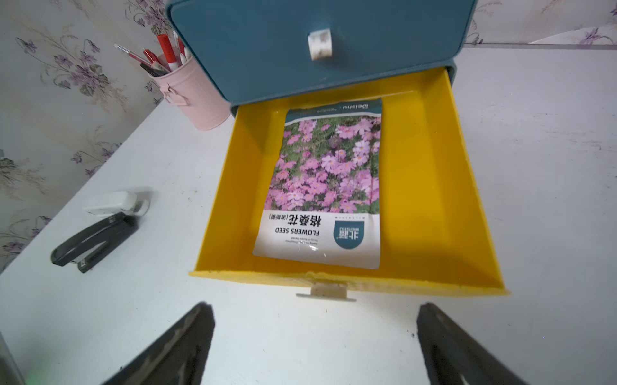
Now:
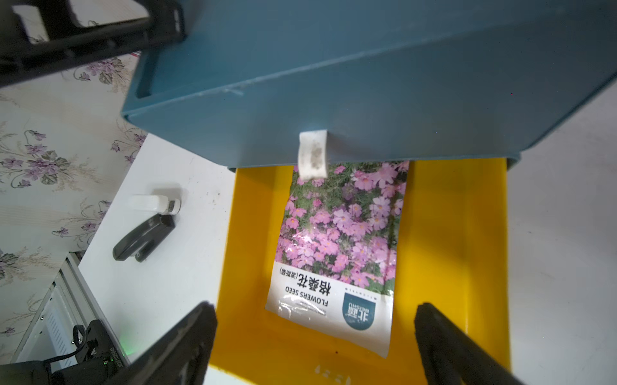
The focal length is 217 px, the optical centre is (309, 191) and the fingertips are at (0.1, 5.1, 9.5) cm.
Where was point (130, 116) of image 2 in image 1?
[174, 7]
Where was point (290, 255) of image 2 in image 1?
[280, 202]
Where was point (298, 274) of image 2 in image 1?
[288, 215]
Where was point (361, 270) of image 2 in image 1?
[348, 199]
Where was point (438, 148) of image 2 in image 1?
[399, 51]
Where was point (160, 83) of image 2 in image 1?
out of view
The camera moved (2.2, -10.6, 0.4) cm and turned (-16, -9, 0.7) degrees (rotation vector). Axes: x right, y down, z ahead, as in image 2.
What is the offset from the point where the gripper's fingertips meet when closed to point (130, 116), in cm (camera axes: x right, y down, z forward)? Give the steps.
In image 1: (174, 7)
Lens distortion: small
Corrected for the turn = (174, 7) rotated by (16, 9, -0.7) degrees = (178, -101)
Shift in y = -101 - 116 = -217 px
Pixels from centre = -101 - 191 = -292 px
Depth = (focal length * move down - pixels from centre * move ahead) / shift = (217 * (-10.6) - (-292) * 0.4) / (-217) = (-2300.2 - (-116.8)) / (-217) = -2183.4 / (-217) = 10.1 cm
Right of the camera: about -8.4 cm
Down from the camera: about -3.2 cm
From the fingertips = (right, down, depth) - fingertips = (-8.4, -3.2, 10.1) - (0.1, 5.1, 9.5) = (-8.5, -8.3, 0.6) cm
Between the fingers? no
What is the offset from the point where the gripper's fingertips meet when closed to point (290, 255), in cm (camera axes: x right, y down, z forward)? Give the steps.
In image 1: (280, 202)
Lens distortion: small
Corrected for the turn = (280, 202) rotated by (16, 9, -0.7) degrees = (314, 141)
Shift in y = 141 - 255 = -114 px
Pixels from centre = 141 - 191 = -50 px
Depth = (focal length * move down - pixels from centre * move ahead) / shift = (217 * (-10.6) - (-50) * 0.4) / (-114) = (-2300.2 - (-20)) / (-114) = -2280.2 / (-114) = 20.0 cm
Right of the camera: about -1.7 cm
Down from the camera: about 5.5 cm
From the fingertips = (right, down, depth) - fingertips = (-1.7, 5.5, 20.0) - (0.1, 5.1, 9.5) = (-1.8, 0.4, 10.5) cm
Between the fingers? no
